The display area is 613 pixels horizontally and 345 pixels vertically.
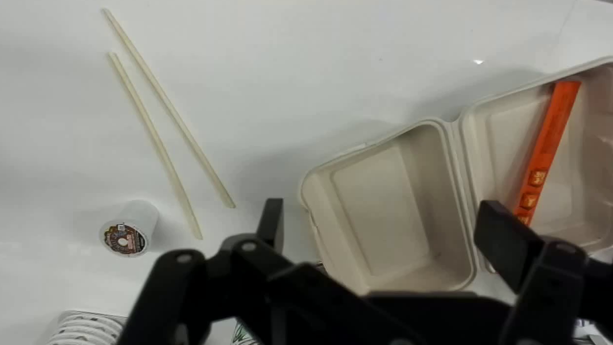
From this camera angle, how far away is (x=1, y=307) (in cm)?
48.4

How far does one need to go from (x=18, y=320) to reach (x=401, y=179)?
1.793 feet

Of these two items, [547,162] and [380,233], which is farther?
[380,233]

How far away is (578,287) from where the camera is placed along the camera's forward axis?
8.8 centimetres

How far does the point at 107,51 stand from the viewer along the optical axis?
0.324 metres

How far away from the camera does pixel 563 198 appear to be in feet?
1.314

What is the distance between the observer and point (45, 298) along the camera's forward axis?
1.562ft

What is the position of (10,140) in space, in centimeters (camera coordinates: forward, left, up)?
(36.4, 29.6, 3.2)

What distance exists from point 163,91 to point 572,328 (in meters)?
0.348

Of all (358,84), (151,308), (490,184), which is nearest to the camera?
(151,308)

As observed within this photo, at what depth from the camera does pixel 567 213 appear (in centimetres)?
41.2

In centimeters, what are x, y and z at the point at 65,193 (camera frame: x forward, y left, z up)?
(39.6, 26.3, -2.3)

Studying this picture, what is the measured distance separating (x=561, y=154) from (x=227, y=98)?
348 millimetres

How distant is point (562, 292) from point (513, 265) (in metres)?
0.045

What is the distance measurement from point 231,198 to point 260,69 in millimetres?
148

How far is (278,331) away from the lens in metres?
0.098

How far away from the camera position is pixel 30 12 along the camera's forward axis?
307mm

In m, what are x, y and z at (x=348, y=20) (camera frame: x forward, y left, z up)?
(0.314, -0.037, 0.133)

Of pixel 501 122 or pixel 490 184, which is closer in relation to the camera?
pixel 501 122

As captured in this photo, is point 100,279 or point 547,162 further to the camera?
point 100,279

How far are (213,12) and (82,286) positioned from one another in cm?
38.7

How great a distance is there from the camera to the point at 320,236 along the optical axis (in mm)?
360

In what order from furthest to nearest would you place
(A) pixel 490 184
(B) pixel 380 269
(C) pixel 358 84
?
(B) pixel 380 269 → (A) pixel 490 184 → (C) pixel 358 84
